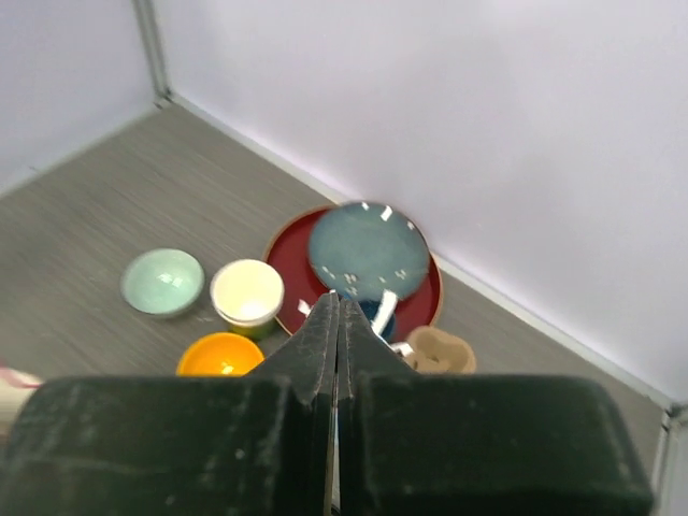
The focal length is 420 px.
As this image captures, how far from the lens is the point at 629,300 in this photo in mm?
623

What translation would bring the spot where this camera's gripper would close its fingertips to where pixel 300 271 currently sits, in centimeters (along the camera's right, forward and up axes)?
(-7.4, 56.7, -0.6)

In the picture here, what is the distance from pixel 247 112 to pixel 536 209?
0.579m

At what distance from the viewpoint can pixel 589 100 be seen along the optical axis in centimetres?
48.7

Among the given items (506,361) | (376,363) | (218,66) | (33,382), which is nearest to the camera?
(376,363)

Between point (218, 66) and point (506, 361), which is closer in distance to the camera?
point (506, 361)

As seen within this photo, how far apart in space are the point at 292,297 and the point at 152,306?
0.696ft

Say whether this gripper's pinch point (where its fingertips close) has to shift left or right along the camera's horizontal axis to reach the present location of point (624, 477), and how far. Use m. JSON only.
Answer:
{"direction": "right", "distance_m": 0.022}

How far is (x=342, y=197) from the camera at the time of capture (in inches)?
32.79

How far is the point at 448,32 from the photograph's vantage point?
53.0cm

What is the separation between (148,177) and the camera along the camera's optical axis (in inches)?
30.87

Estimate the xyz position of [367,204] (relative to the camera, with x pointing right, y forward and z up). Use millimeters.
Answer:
(40, 783, 98)

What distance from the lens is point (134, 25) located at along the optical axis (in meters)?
0.816

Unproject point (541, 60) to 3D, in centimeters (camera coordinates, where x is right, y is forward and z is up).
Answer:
(23.0, 49.0, 23.1)

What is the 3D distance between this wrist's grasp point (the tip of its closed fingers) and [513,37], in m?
0.484

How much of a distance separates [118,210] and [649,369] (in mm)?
935

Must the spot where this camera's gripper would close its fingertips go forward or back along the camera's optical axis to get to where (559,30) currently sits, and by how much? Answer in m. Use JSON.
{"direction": "forward", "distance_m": 0.312}

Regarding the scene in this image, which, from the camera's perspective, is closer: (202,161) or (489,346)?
(489,346)

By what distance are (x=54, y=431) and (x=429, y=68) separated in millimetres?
623

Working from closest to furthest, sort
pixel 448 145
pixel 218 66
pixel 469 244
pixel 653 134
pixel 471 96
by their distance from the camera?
pixel 653 134 → pixel 471 96 → pixel 448 145 → pixel 469 244 → pixel 218 66

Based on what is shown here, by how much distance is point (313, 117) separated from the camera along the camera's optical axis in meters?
0.756

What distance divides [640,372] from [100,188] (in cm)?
98.8

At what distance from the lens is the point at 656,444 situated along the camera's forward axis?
2.098ft

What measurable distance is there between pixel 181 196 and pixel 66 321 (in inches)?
11.16

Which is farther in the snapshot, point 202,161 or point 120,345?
point 202,161

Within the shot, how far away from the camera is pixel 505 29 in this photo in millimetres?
491

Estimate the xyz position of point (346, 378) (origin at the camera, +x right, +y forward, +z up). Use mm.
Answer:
(0, 78, -23)
